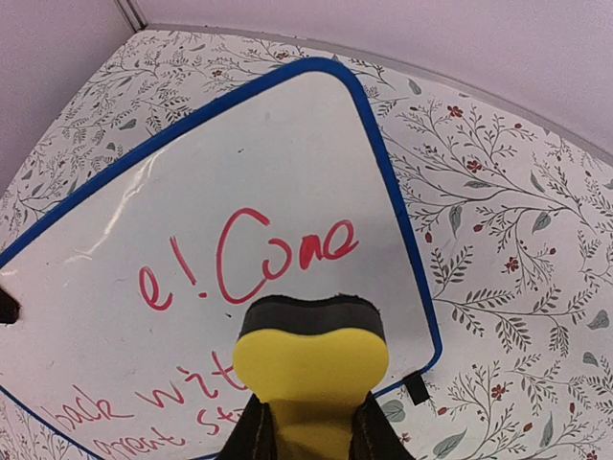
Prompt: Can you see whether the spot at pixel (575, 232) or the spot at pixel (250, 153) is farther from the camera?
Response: The spot at pixel (575, 232) is deeper.

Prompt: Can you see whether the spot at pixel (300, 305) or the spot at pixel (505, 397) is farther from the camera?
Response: The spot at pixel (505, 397) is deeper.

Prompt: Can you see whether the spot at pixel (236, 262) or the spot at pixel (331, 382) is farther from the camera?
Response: The spot at pixel (236, 262) is deeper.

